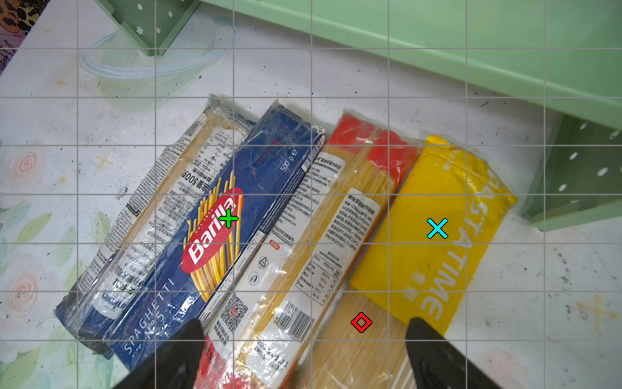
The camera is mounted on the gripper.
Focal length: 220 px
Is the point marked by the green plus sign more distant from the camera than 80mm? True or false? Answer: True.
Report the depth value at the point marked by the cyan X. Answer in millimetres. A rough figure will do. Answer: 176
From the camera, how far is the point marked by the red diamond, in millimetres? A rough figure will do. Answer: 170
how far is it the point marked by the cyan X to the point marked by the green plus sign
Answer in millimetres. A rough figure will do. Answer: 177
